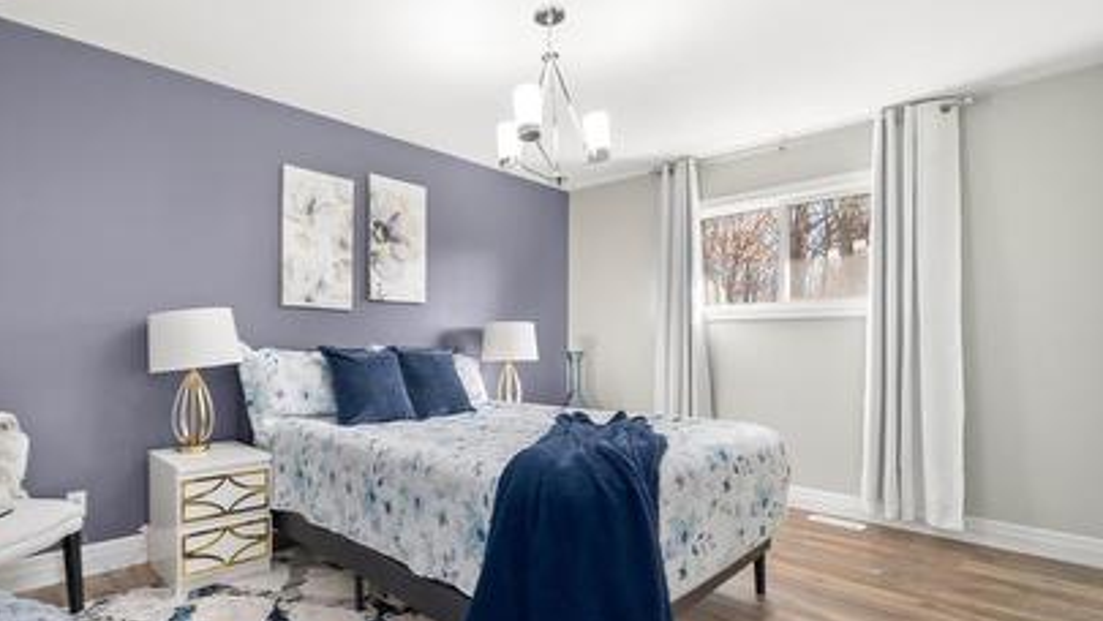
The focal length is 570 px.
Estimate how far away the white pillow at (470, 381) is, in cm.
389.5
